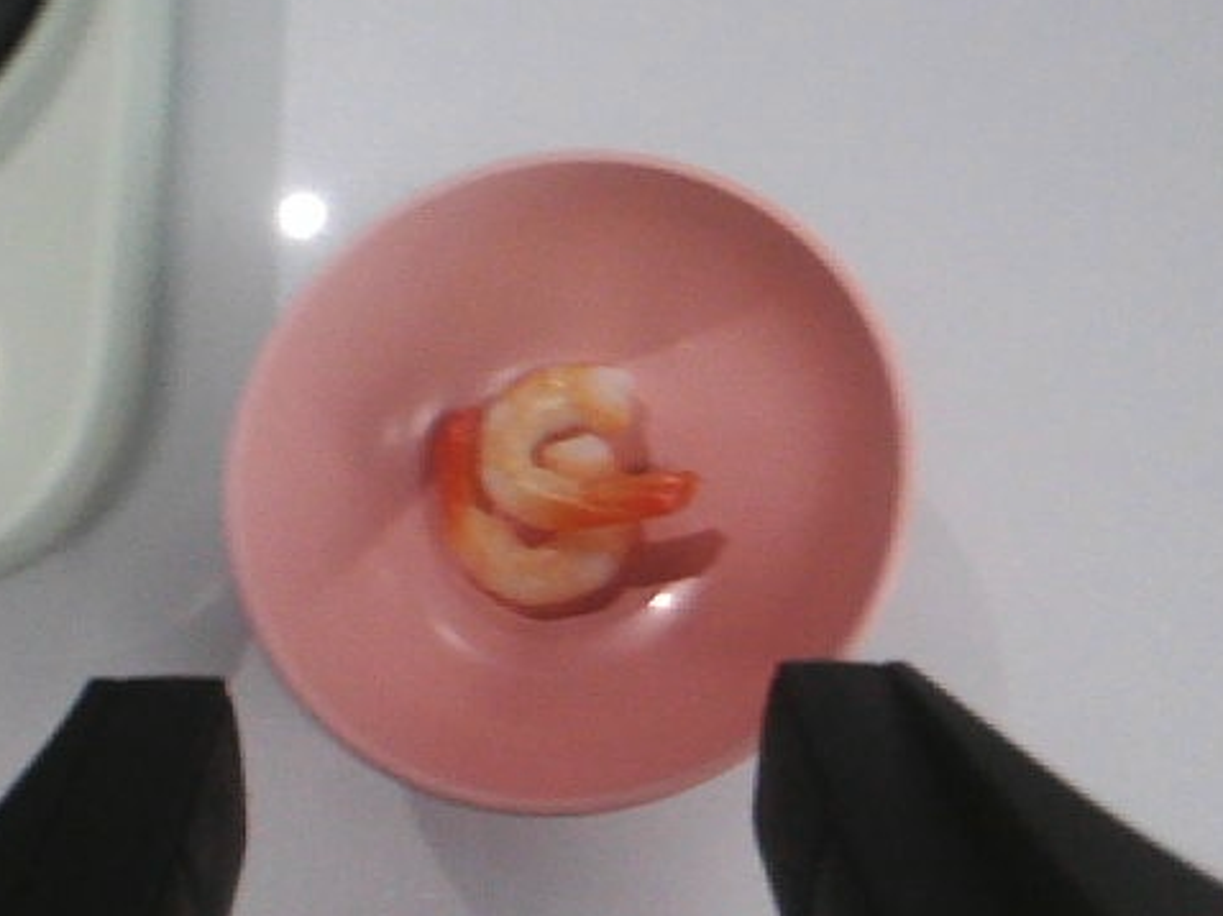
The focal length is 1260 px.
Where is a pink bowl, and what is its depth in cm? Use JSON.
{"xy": [349, 479], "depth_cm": 27.9}
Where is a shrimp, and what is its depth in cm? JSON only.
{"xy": [551, 484], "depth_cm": 28.4}
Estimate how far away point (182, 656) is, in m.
0.309
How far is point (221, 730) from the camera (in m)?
0.101
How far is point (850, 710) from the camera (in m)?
0.100
